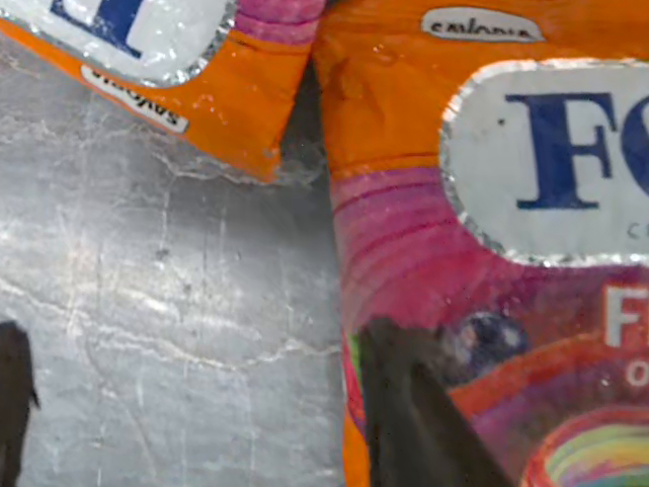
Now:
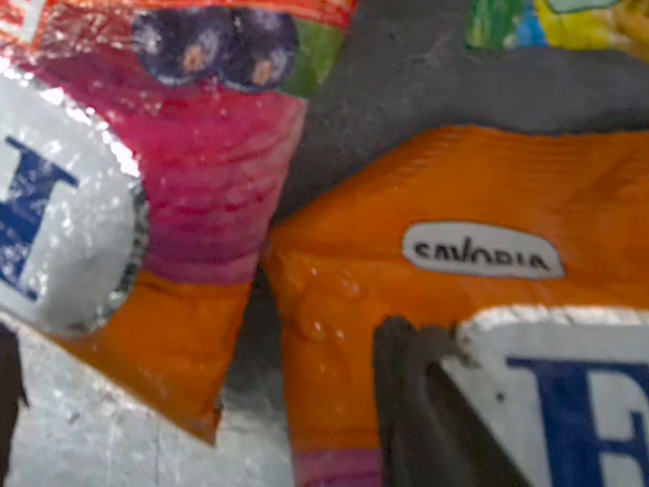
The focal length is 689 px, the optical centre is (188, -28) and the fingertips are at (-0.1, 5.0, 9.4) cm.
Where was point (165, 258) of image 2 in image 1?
[251, 19]
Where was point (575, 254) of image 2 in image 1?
[552, 28]
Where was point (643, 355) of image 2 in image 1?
[606, 88]
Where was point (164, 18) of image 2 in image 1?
out of view
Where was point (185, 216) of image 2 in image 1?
out of view
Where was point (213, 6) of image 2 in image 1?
out of view
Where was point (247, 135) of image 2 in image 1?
out of view
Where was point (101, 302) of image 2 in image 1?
[196, 55]
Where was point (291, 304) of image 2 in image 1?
[331, 73]
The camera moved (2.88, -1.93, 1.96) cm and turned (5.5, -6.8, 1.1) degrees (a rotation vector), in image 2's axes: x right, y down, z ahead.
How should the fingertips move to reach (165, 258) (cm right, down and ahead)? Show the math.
Same point in image 1: (251, 19)
Lens distortion: small
Without the rotation = (251, 19) rotated by (-5.5, 6.8, -1.1) degrees = (338, 86)
Shift in x = 338 - 165 = 173 px
Pixels from centre = 338 - 188 = 150 px
Depth = (focal length * move right - pixels from centre * move ahead) / shift = (689 * 2.88 - 150 * 1.96) / 173 = (1984.32 - 294) / 173 = 1690.32 / 173 = 9.8 cm
Right of the camera: about -0.3 cm
Down from the camera: about 3.8 cm
From the fingertips = (right, down, depth) - fingertips = (-0.3, 3.8, 9.8) - (-0.1, 5.0, 9.4) = (-0.2, -1.2, 0.4) cm
If I closed now, would that point be between the fingertips? maybe
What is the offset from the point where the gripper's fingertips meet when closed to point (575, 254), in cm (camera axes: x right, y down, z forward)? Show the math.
Same point in image 1: (552, 28)
Lens distortion: small
Without the rotation = (552, 28) rotated by (-5.5, 6.8, -1.1) degrees = (672, 94)
Shift in y = 94 - 254 = -160 px
Pixels from centre = 94 - (-28) = 122 px
Depth = (focal length * move down - pixels from centre * move ahead) / shift = (689 * (-1.93) - 122 * 1.96) / (-160) = (-1329.77 - 239.12) / (-160) = -1568.89 / (-160) = 9.8 cm
Right of the camera: about 5.5 cm
Down from the camera: about 3.8 cm
From the fingertips = (right, down, depth) - fingertips = (5.5, 3.8, 9.8) - (-0.1, 5.0, 9.4) = (5.6, -1.2, 0.4) cm
If I closed now, would that point be between the fingertips? no
